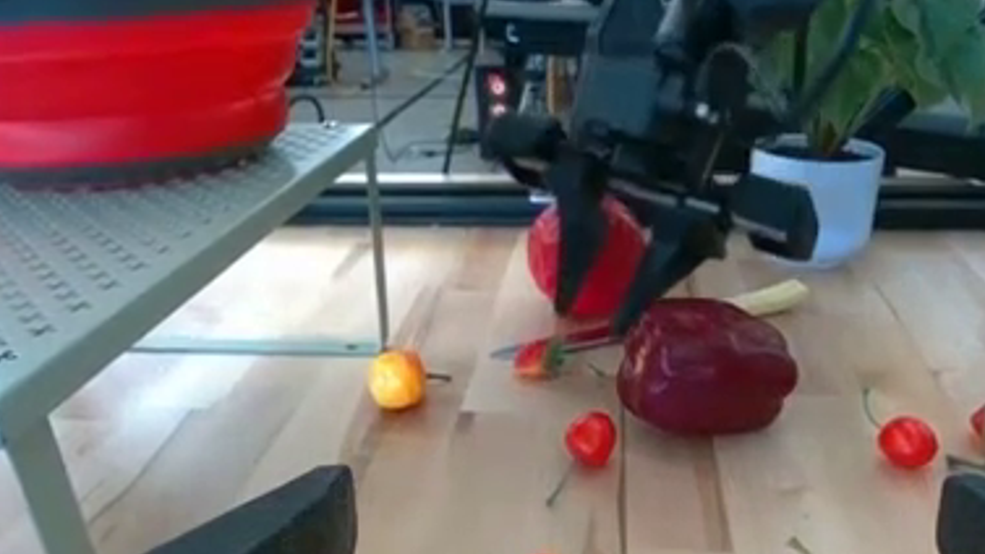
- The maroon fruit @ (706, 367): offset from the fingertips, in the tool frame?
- right by 54 mm / down by 92 mm / forward by 295 mm
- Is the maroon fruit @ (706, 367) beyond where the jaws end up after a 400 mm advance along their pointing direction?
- no
